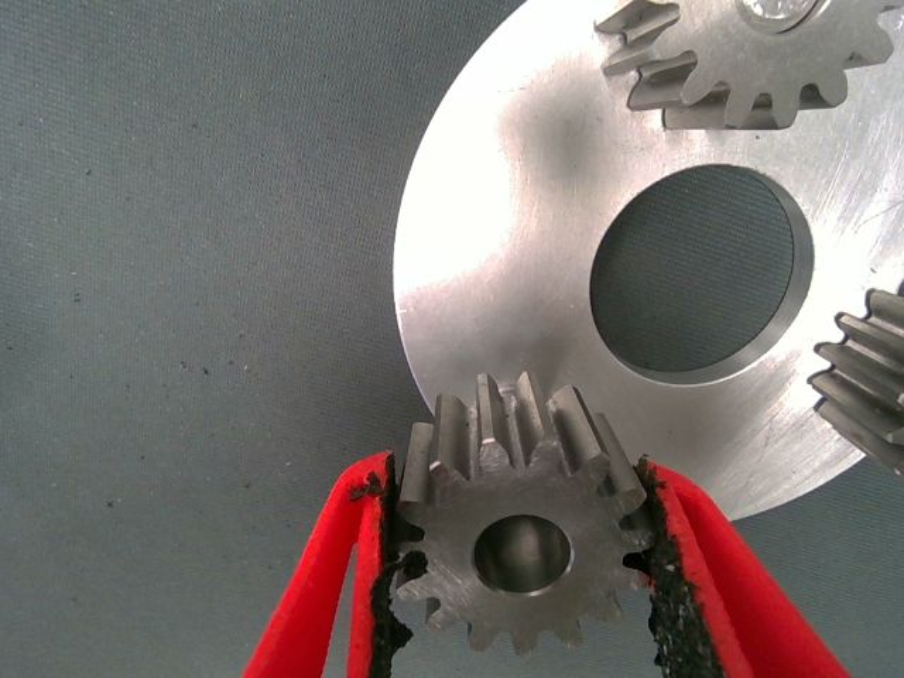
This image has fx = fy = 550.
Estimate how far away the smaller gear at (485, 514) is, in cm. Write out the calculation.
True span ≈ 3.6 cm
Opposite edges: (401, 514), (641, 514)
Apparent span = 641 − 401 = 240 px
Distance from the camera = focal length × true span / apparent span = 550 × 3.6 / 240 = 8.2 cm
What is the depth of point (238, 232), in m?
0.126
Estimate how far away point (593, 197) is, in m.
0.119
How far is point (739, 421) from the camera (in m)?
0.140
